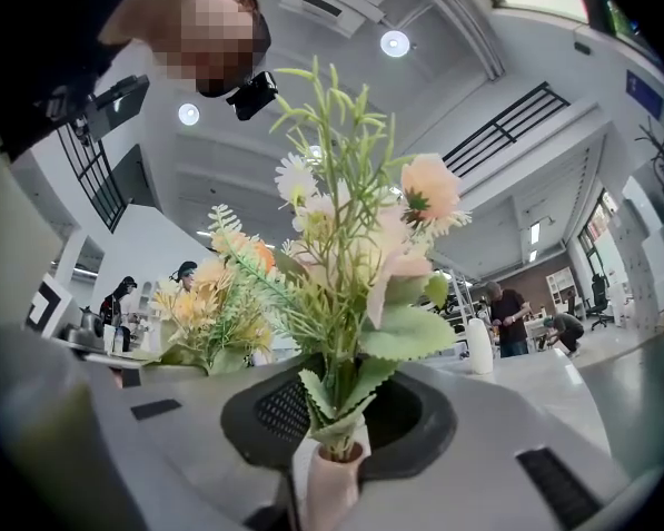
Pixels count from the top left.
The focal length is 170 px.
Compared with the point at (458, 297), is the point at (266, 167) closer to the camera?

no

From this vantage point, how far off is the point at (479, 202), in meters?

1.75 m

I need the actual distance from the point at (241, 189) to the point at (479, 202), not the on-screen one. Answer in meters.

6.69 m

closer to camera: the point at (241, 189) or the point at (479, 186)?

the point at (479, 186)

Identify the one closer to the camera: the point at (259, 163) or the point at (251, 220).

the point at (259, 163)

